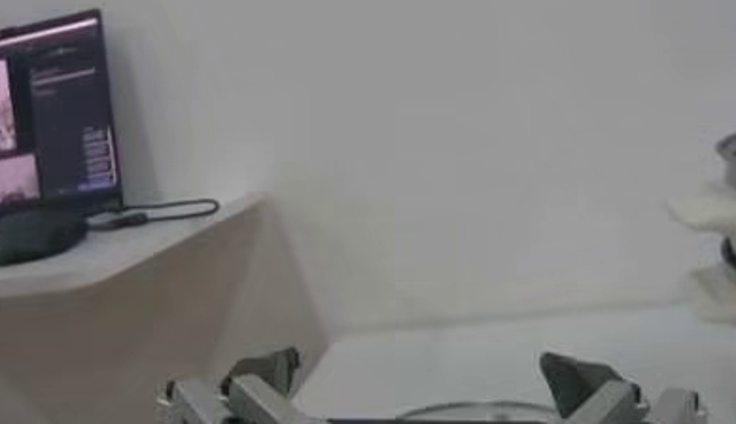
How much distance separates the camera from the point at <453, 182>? 29.4 inches
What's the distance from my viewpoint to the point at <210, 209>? 25.9 inches
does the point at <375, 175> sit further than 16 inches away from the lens yes
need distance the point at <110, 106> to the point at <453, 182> 17.7 inches
